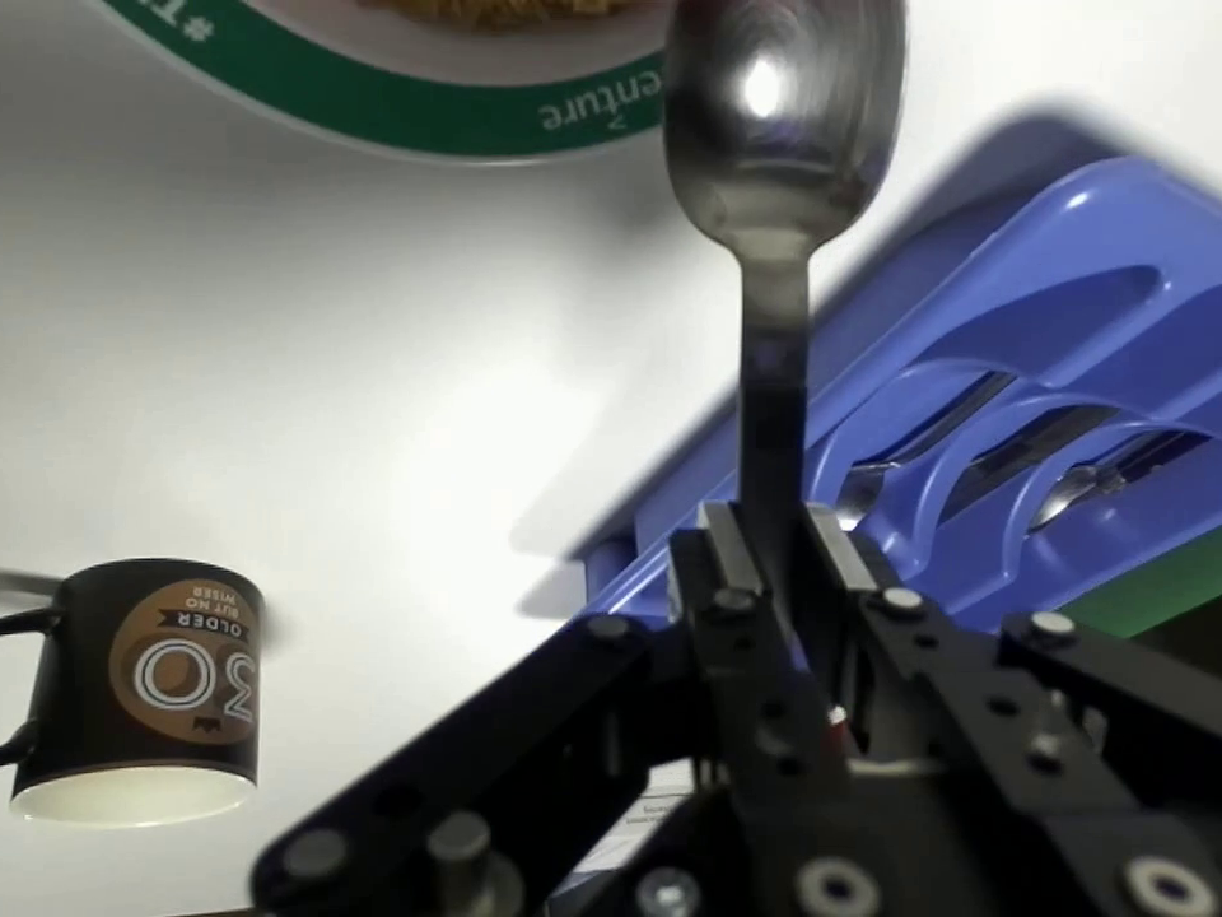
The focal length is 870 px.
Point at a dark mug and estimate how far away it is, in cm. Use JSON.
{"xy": [130, 749], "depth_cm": 32.6}
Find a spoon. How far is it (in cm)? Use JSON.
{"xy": [786, 68], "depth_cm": 13.8}
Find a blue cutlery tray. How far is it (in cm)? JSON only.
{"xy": [1091, 322], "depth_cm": 27.5}
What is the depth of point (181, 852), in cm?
80.0
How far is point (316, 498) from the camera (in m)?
0.356
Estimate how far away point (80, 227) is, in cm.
23.1
